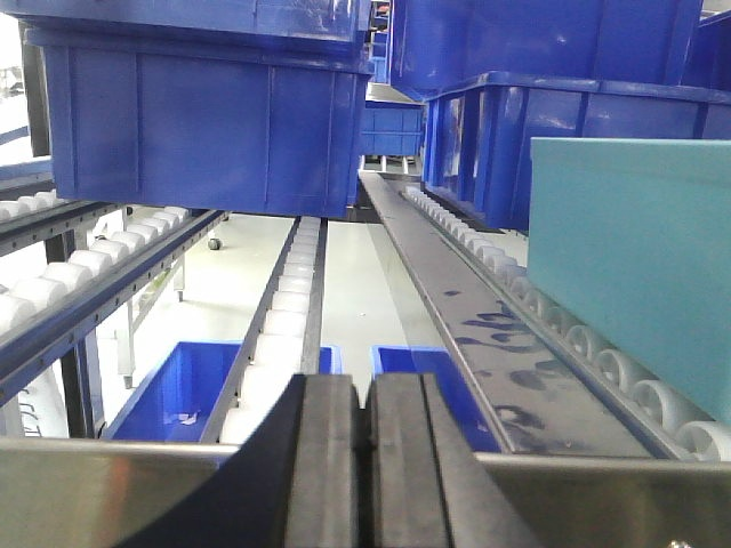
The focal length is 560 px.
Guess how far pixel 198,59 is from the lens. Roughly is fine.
56 cm

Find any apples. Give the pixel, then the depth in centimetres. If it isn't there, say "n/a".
n/a

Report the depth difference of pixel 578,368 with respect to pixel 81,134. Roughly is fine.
-30 cm

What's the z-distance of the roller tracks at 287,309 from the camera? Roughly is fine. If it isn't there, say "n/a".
37 cm

